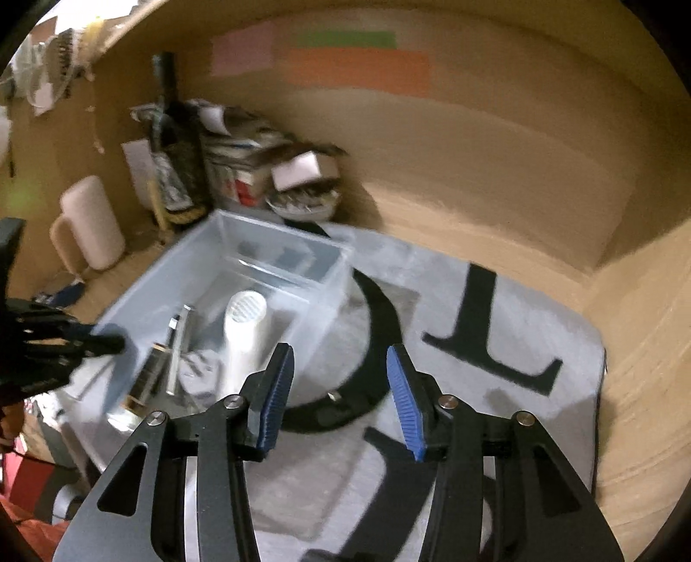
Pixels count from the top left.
Depth to the surface at [293, 213], please. 0.345 meters
Depth to the bin at [277, 260], please. 0.282 meters
Depth to the surface at [429, 65], please. 0.227 meters
